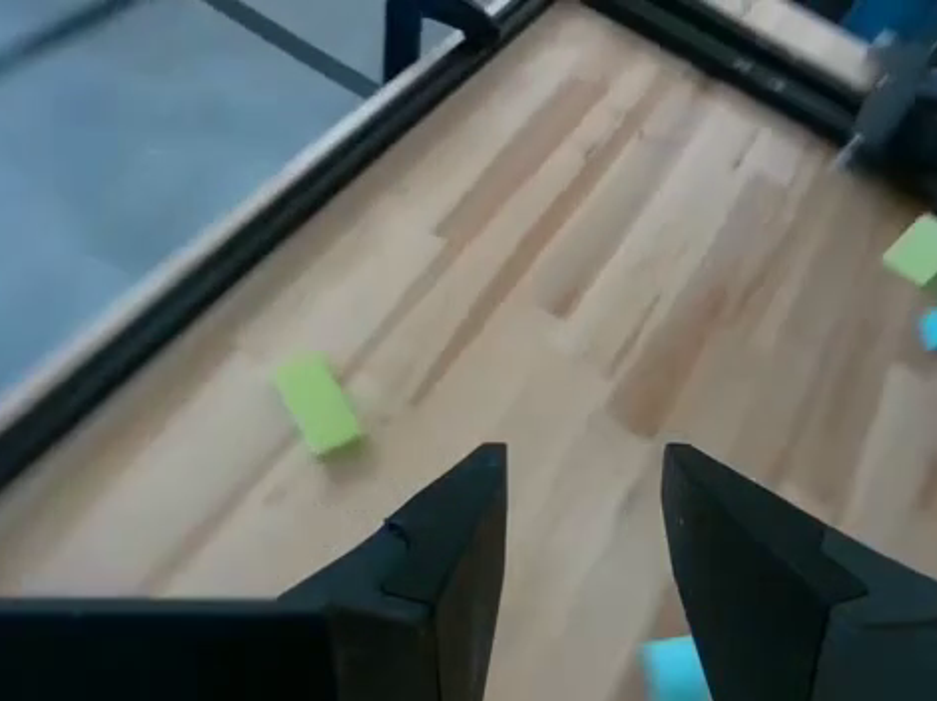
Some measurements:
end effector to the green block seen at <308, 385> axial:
25 cm
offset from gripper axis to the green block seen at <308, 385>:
14 cm to the left and 8 cm down
